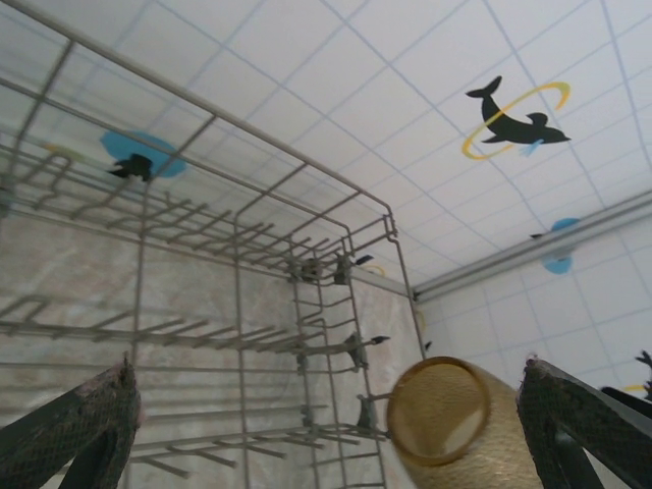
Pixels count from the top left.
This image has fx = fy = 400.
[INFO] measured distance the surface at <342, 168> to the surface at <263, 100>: 14 centimeters
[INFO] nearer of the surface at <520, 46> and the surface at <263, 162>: The surface at <520, 46>
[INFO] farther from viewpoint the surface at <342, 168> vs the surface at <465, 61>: The surface at <342, 168>
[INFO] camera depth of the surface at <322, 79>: 38 centimeters
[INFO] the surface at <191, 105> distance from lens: 38 centimeters
